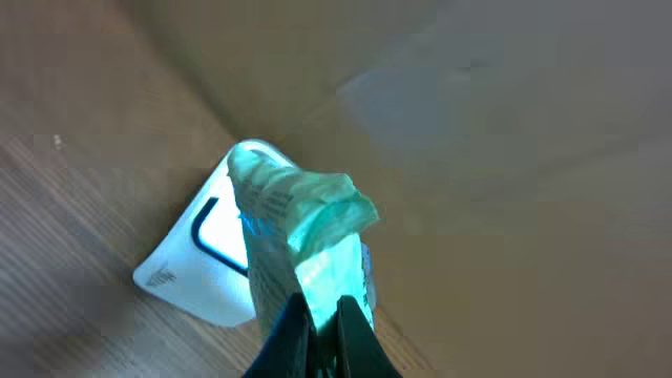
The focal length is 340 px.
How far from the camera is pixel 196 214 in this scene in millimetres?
232

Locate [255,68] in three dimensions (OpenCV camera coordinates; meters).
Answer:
(-0.077, -0.118, 0.339)

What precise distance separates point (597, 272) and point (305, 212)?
30.9 centimetres

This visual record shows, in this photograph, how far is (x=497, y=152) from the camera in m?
0.273

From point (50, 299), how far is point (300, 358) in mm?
229

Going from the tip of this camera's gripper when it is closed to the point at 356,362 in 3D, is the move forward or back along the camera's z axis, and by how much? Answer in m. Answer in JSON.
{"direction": "back", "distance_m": 0.035}

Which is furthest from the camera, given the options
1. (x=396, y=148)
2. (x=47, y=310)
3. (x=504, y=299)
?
(x=504, y=299)

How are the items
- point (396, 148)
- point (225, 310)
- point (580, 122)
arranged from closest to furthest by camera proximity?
1. point (580, 122)
2. point (225, 310)
3. point (396, 148)

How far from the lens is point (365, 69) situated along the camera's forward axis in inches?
11.31

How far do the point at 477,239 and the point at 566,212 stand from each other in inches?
3.08

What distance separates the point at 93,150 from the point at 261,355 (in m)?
0.272

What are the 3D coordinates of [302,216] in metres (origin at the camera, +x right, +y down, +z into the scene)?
(-0.008, 0.008, 0.091)

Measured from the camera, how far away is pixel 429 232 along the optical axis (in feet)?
1.126

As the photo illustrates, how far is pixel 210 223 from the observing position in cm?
23.5

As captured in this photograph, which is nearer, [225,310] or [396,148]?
[225,310]

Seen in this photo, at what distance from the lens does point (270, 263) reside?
0.106 meters

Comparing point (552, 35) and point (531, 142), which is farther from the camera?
point (531, 142)

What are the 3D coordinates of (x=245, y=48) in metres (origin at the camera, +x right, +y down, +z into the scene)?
(-0.086, -0.136, 0.333)

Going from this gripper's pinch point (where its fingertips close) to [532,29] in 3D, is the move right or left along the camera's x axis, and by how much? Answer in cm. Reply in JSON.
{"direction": "right", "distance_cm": 13.1}

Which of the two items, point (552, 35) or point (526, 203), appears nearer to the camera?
point (552, 35)

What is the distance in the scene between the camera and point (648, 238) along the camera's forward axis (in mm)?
253

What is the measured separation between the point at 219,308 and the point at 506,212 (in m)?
0.257

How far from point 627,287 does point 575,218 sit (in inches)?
3.01

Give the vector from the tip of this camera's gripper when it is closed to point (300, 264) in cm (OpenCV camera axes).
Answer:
(-0.8, -1.6, -1.1)

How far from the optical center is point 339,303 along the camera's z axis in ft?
0.283

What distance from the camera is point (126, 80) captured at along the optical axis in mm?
303

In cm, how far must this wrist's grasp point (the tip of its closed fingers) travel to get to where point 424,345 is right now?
39.0
